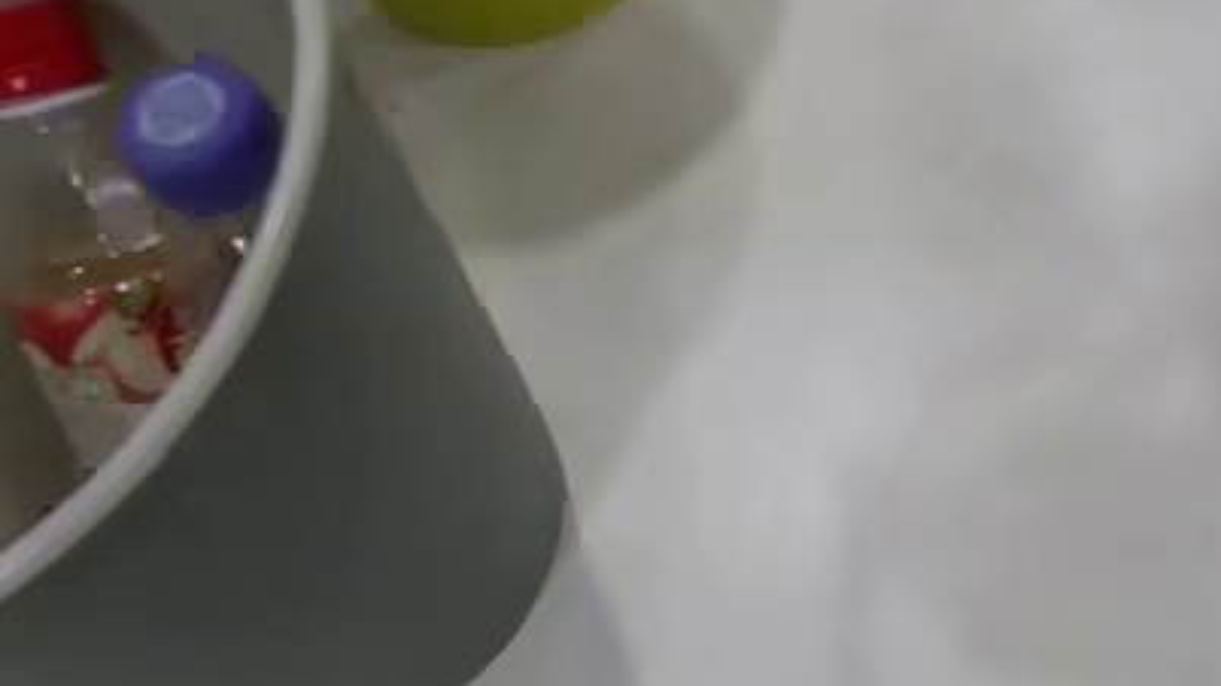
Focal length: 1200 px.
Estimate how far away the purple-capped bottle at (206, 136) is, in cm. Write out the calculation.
Actual size ≈ 3.1 cm
Edges: (147, 187), (260, 91)
Size in pixels = √((260 − 147)² + (187 − 91)²) = 148 px
Distance = focal length × actual size ÷ size in pixels = 1200 × 3.1 ÷ 148 = 25.1 cm
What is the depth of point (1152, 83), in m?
0.438
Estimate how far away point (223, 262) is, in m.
0.290
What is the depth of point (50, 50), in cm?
30.3
